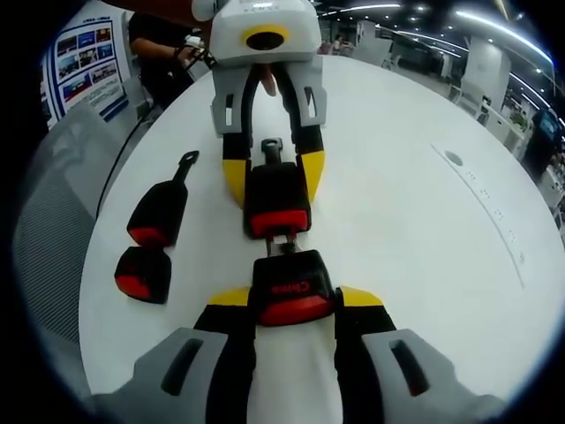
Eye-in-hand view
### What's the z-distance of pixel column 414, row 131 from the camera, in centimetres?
Approximately 28.5 cm.

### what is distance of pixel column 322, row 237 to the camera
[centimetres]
It's 15.5 cm away.

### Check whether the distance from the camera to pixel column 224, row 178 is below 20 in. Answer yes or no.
Yes

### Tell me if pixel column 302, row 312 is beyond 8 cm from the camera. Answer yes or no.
Yes

